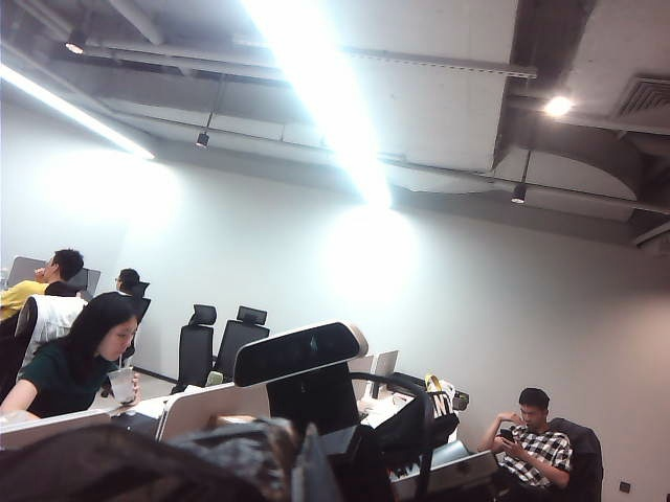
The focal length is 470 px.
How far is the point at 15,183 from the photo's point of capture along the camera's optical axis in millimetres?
5270

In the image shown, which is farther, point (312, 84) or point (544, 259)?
point (544, 259)

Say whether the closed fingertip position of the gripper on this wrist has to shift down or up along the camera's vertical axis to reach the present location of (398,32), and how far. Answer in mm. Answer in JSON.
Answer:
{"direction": "up", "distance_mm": 1167}

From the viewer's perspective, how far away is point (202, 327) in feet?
11.88

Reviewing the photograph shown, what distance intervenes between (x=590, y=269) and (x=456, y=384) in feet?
5.83

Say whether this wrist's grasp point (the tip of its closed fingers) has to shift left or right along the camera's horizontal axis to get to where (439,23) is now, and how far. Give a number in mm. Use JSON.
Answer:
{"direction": "right", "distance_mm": 470}

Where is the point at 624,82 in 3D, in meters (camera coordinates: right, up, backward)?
(1.785, 1.086, -3.036)

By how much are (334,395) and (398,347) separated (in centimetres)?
478.6

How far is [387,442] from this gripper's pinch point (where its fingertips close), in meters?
1.98

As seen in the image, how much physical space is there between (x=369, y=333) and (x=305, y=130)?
2184 millimetres

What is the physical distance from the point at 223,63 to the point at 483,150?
97.59 inches

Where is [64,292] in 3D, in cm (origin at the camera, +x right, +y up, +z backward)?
(-213.5, -30.5, -365.0)

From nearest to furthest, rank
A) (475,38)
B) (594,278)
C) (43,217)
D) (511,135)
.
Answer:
(475,38) → (511,135) → (594,278) → (43,217)

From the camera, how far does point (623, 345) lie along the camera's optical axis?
4.55 meters

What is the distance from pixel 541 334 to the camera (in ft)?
15.47

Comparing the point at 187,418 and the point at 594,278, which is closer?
the point at 187,418

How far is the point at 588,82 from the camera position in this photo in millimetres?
3129

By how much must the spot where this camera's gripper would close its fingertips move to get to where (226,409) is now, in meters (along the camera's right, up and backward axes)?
(-0.331, -0.419, -1.289)

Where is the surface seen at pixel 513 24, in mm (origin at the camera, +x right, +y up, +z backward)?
(784, 1056, -2210)

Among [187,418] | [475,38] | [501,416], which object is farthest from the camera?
[501,416]

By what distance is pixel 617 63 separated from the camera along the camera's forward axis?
2.87 meters

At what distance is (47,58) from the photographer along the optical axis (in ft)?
16.83

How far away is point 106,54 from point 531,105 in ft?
13.41

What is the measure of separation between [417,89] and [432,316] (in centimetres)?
263.8

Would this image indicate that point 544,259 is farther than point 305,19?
Yes

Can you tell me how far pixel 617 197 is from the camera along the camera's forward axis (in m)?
4.16

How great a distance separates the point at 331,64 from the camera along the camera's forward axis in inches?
111.66
